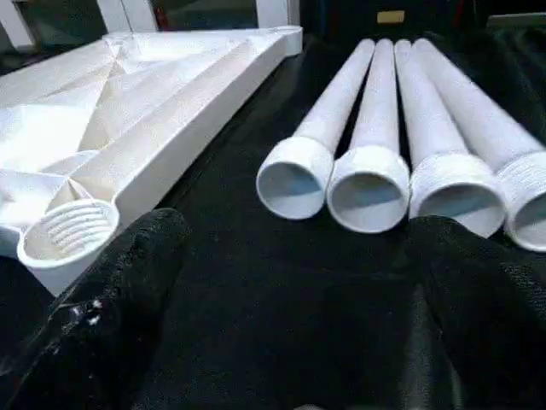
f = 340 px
Distance of the spot at (435, 266) from the lens? Answer in cm. No need to be exact. Write numbers in words.
eight centimetres
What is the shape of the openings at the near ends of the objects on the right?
Round
Is the spot at (347, 111) nearer to the point the photo was taken from than the spot at (372, 120)?
no
For the spot at (74, 266) and the spot at (417, 77), which is farther from the camera?
the spot at (417, 77)
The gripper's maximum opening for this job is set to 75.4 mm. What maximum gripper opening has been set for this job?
The maximum gripper opening is set to 75.4 mm.
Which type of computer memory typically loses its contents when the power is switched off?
Random-access memory (RAM)
Which lies at a shorter distance from the camera: the threaded corner socket at pixel (67, 232) or the spot at (431, 259)?
the spot at (431, 259)
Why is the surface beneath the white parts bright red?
The surface beneath the white parts is black, not bright red.
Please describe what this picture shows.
Four white tubes with threaded ends lie side by side on a black surface, to the right of a white ribbed panel with a threaded socket at its corner.
